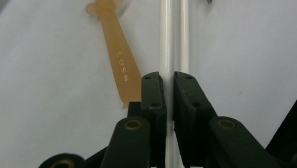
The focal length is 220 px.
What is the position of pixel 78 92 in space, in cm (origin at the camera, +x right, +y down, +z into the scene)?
(-4.9, 0.6, 15.3)

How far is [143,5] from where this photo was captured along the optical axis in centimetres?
15.5

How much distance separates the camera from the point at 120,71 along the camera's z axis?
0.138m

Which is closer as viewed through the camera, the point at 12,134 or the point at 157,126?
the point at 157,126

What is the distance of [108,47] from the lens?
0.142 meters

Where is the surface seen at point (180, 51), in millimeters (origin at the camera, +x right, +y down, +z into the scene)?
(23, -23, 152)

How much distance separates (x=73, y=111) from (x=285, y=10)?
0.549ft

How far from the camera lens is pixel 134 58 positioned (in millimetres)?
153

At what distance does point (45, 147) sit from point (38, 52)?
6.7cm

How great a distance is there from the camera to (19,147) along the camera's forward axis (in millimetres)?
151

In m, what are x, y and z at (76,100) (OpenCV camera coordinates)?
(-0.051, 0.011, 0.152)

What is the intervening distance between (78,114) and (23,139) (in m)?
0.042

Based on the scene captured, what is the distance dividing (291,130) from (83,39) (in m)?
0.170

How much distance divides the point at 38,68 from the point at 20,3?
5.2 cm

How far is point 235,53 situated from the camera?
0.498 feet

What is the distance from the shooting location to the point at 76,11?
0.513ft

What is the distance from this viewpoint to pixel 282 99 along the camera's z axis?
0.150m

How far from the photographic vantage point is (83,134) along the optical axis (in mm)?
151

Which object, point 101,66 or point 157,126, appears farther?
point 101,66

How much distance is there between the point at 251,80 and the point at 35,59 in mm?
154
